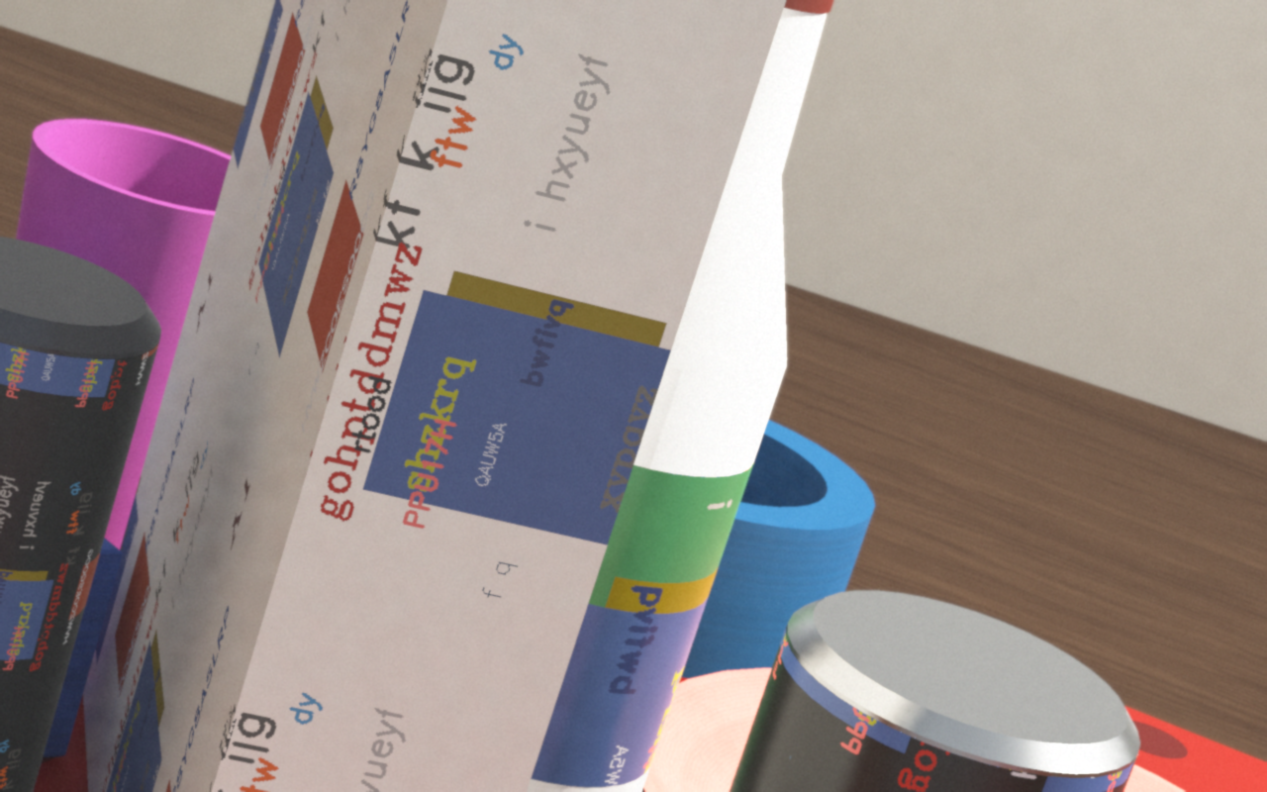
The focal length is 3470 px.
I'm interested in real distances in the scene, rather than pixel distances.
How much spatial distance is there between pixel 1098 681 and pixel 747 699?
199 millimetres

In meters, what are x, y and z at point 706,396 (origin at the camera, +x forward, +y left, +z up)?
(0.726, -0.015, 0.000)

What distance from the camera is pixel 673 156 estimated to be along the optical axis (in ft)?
1.932

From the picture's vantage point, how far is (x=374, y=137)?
61.0 centimetres

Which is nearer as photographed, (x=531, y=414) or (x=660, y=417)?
(x=531, y=414)

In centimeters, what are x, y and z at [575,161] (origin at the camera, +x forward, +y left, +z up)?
(58.6, 1.0, 4.0)

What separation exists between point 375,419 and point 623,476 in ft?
0.148

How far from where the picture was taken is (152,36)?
4372 millimetres

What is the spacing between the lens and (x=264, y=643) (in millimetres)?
608

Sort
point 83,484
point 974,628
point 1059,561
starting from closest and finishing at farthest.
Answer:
point 83,484 < point 974,628 < point 1059,561

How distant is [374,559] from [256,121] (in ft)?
0.586

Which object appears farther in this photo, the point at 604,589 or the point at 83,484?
the point at 604,589

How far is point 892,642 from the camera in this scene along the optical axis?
0.689 m

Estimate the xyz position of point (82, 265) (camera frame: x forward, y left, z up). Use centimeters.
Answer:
(67.7, 10.7, 2.5)

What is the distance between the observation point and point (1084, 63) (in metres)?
4.268

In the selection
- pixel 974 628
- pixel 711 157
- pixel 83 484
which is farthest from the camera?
pixel 974 628

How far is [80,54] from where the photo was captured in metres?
4.372

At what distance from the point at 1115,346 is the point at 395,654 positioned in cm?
380.6

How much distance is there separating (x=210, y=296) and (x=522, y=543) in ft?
0.581

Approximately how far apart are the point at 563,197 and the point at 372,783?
113mm

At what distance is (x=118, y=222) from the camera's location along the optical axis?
0.835 metres

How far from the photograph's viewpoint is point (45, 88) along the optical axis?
4171 mm
